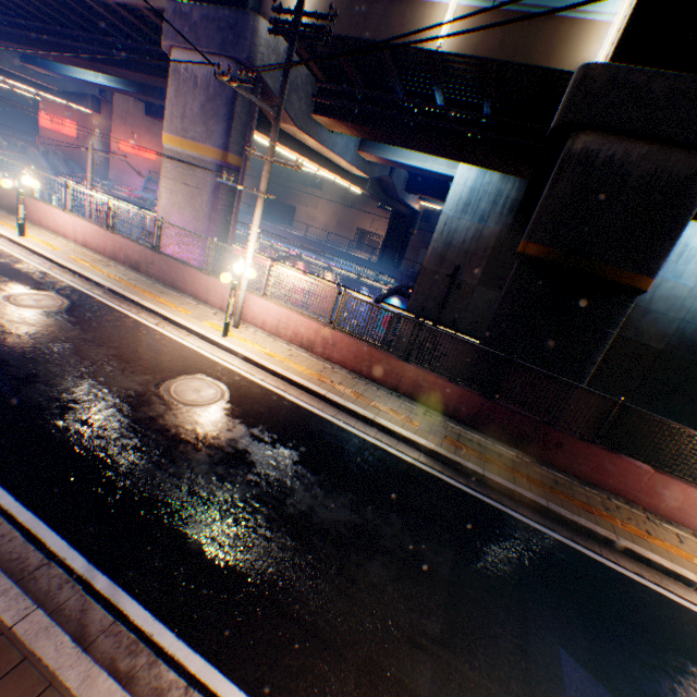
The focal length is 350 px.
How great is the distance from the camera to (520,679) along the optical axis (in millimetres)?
4293

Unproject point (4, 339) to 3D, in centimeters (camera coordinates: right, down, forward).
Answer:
(-736, -20, 746)

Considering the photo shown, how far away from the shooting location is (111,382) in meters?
7.19

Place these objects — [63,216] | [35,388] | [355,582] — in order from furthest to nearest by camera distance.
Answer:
1. [63,216]
2. [35,388]
3. [355,582]

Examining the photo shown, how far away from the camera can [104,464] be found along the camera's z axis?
5.34m

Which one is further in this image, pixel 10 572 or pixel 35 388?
pixel 35 388

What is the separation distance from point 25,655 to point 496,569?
5.98 metres

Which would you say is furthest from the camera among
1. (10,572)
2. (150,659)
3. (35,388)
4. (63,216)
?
(63,216)

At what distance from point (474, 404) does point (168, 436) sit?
7.41m

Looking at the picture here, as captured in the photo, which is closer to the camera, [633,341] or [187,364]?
[187,364]

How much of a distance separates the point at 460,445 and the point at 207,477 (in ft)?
19.2

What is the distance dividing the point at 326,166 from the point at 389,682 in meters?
22.1

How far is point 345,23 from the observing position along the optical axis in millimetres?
10883

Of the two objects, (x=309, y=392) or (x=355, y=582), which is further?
(x=309, y=392)

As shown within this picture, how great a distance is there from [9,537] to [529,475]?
936 centimetres

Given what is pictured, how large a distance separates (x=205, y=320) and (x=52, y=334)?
3.80m

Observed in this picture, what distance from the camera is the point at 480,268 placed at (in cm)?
1894

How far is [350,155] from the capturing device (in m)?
19.6

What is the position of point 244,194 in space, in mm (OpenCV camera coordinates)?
(-18186, -26946, 60938)

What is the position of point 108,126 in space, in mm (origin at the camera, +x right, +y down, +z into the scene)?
(-25560, -23589, 37094)

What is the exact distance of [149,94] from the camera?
81.9 ft

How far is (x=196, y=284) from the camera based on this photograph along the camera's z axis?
40.7 feet

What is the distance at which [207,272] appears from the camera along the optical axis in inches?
473
